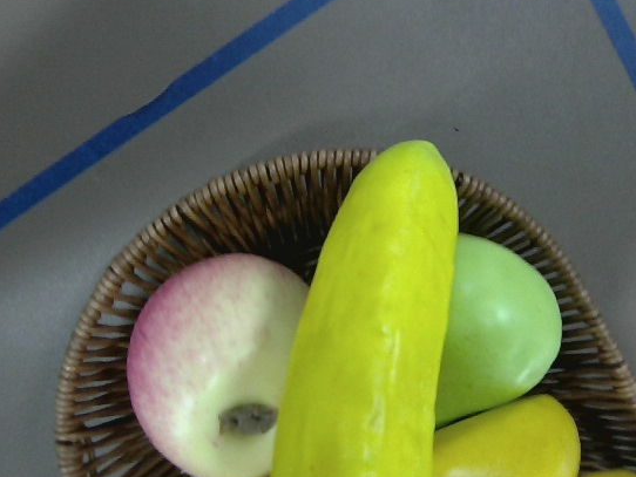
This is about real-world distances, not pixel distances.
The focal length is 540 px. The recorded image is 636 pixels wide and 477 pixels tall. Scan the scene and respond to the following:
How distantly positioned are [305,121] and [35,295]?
14.7cm

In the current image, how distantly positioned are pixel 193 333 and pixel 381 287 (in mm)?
70

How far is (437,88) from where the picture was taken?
0.245m

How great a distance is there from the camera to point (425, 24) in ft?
0.788

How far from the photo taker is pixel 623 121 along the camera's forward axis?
0.254 meters

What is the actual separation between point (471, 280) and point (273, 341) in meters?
0.070

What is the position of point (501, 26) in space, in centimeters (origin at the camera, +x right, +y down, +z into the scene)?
(8.1, -9.4, 24.3)

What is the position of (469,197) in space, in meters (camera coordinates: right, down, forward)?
(0.060, -0.016, 0.216)

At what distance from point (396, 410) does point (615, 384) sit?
0.506 ft

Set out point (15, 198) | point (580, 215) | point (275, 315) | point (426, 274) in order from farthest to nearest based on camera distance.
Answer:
point (580, 215) > point (15, 198) > point (275, 315) > point (426, 274)

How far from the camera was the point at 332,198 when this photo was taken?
22.3 centimetres

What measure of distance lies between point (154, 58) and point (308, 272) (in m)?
0.116

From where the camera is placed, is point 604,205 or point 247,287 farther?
point 604,205

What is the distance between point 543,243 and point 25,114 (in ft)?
0.740

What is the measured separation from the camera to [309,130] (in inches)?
9.59

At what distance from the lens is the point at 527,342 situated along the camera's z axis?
0.611ft

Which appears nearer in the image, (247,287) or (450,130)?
(247,287)

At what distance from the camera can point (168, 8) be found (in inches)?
9.07

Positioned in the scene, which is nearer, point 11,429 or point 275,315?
point 275,315

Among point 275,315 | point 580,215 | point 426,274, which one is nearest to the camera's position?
point 426,274

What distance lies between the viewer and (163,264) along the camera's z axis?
21.6cm

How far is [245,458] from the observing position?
0.177 m

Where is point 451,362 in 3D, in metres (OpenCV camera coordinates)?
(0.045, 0.043, 0.186)
